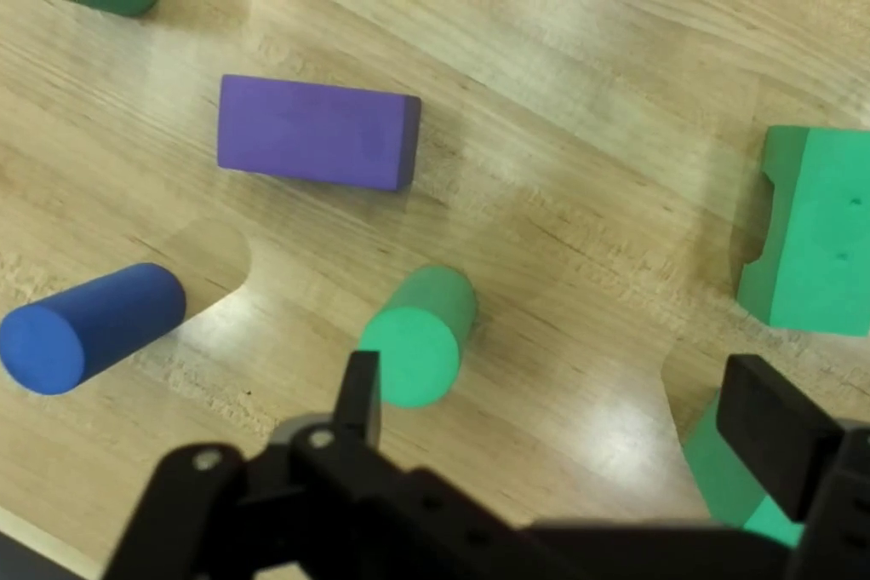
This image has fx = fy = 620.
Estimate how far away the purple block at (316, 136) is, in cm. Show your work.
Real size ~ 3.6 cm
Opposite edges: (311, 180), (322, 85)
Size in pixels = sqrt((322 - 311)**2 + (180 - 85)**2) = 96 px
Distance from the camera = focal length * real size / size in pixels = 620 * 3.6 / 96 = 23.2 cm
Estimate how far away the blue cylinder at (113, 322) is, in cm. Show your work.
Real size ~ 8.2 cm
Opposite edges: (4, 364), (184, 296)
Size in pixels = sqrt((184 - 4)**2 + (364 - 296)**2) = 192 px
Distance from the camera = focal length * real size / size in pixels = 620 * 8.2 / 192 = 26.5 cm
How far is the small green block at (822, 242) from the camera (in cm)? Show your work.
Real size ~ 7.4 cm
Opposite edges: (806, 330), (844, 130)
Size in pixels = sqrt((844 - 806)**2 + (330 - 130)**2) = 204 px
Distance from the camera = focal length * real size / size in pixels = 620 * 7.4 / 204 = 22.5 cm
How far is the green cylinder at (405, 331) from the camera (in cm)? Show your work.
Real size ~ 3.5 cm
Opposite edges: (370, 320), (463, 349)
Size in pixels = sqrt((463 - 370)**2 + (349 - 320)**2) = 97 px
Distance from the camera = focal length * real size / size in pixels = 620 * 3.5 / 97 = 22.4 cm
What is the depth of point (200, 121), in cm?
29.2
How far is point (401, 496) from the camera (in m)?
0.091
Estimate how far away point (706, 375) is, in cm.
29.0
